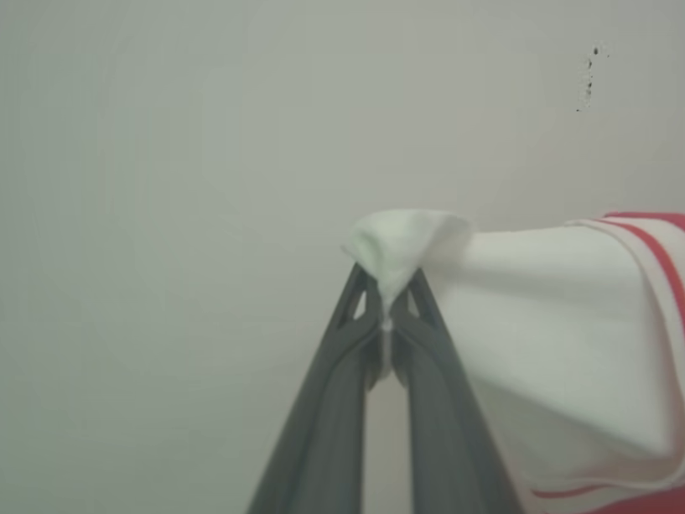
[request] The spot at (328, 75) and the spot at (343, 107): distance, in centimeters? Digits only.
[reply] 3.3
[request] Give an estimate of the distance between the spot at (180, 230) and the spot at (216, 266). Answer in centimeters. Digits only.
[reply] 4.8
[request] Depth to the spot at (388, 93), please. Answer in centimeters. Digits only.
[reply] 41.1
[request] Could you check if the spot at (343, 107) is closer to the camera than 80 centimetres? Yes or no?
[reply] yes
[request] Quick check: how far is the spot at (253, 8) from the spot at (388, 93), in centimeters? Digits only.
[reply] 14.6
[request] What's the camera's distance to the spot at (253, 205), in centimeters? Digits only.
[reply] 42.1
